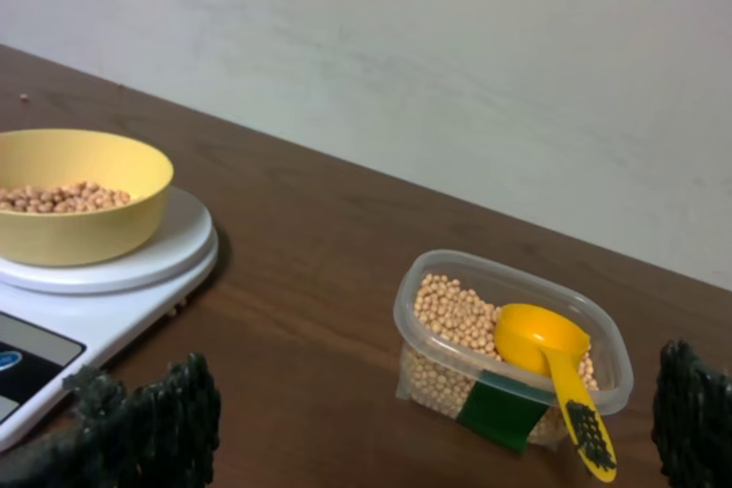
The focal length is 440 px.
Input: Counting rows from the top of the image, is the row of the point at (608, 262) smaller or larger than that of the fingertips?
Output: smaller
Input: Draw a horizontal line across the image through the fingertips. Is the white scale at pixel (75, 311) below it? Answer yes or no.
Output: no
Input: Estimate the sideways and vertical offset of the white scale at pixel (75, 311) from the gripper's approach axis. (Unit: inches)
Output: left: 8.4in, then down: 3.0in
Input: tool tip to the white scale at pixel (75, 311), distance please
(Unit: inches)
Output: approximately 10.7in
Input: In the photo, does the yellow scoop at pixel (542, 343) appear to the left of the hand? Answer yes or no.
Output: no
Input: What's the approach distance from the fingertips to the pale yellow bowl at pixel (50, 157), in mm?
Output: approximately 235mm
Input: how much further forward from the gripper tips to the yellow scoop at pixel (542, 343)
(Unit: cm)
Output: approximately 16.5cm
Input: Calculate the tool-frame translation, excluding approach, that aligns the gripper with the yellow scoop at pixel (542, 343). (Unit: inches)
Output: right: 2.9in, then down: 4.4in
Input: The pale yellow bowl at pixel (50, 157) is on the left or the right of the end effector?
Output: left
